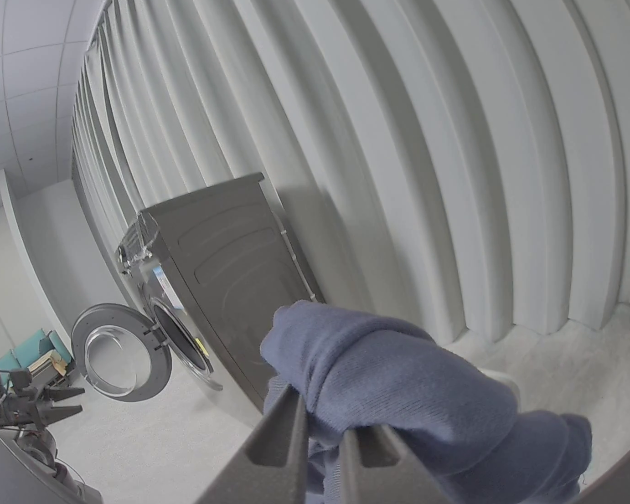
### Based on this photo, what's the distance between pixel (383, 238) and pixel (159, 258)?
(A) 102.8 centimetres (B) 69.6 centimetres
(B)

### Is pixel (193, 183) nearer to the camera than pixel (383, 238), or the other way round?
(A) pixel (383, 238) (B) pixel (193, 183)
(A)

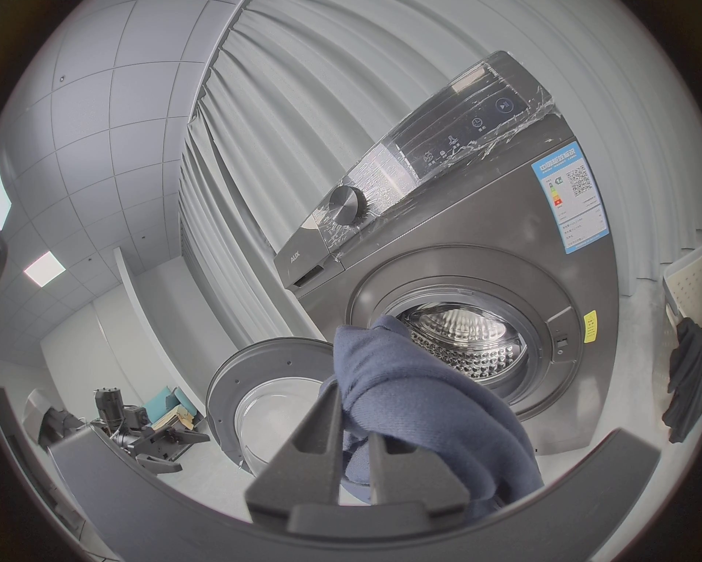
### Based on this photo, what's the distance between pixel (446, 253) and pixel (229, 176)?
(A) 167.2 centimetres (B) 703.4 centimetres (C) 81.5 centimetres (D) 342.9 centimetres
(A)

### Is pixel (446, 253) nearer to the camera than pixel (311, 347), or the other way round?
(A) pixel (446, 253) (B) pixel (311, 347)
(A)

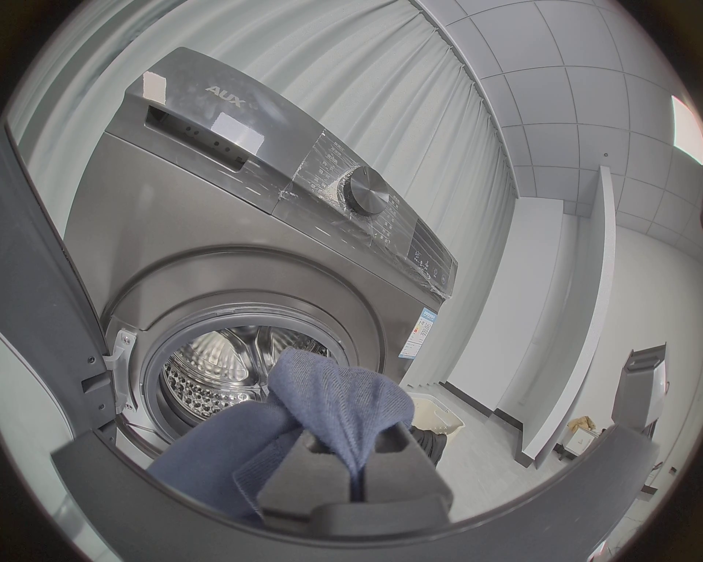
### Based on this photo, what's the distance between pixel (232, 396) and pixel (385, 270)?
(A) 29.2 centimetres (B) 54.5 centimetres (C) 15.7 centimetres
(B)

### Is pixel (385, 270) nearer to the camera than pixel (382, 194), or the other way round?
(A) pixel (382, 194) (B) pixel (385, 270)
(A)

